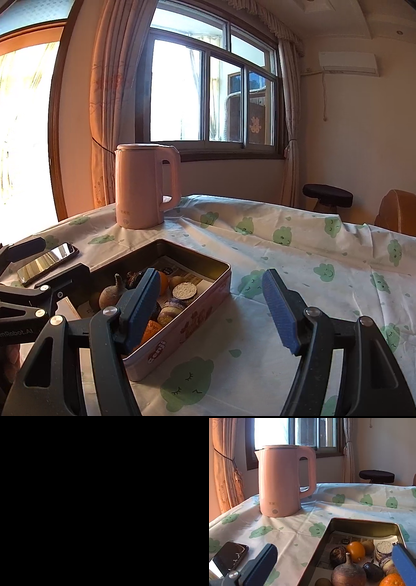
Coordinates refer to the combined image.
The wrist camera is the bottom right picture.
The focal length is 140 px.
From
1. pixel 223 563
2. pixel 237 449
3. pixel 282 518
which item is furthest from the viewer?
pixel 237 449

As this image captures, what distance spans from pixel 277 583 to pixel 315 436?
1928 millimetres

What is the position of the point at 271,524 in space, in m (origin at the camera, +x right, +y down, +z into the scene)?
(-0.116, 0.062, 0.377)

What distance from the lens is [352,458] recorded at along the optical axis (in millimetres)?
2323

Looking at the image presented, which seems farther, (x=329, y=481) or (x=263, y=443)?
(x=329, y=481)

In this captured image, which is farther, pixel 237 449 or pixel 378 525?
pixel 237 449

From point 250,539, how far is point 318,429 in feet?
6.018

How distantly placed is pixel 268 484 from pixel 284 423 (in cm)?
126.7

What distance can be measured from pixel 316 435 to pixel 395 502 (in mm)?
1680

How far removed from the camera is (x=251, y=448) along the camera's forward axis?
1011mm

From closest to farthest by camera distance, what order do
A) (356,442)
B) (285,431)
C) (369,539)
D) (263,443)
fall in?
1. (369,539)
2. (263,443)
3. (285,431)
4. (356,442)

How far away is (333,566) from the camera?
222 mm

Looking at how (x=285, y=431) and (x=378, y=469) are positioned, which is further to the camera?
(x=378, y=469)

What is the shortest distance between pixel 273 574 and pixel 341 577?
121 mm

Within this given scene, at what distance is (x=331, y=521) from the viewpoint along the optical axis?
0.297 meters

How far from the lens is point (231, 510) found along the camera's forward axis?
1.344 feet

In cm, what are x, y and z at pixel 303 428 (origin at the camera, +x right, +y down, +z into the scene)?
(-14.3, -94.2, 161.6)

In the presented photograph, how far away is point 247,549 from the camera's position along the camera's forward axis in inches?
10.61

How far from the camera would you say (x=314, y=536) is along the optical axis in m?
0.314

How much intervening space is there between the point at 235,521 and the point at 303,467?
132.0 centimetres

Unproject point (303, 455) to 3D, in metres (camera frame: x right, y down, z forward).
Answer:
(-0.031, -0.141, 0.409)

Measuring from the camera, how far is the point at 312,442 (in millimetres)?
1816

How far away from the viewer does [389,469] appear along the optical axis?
223.1 cm
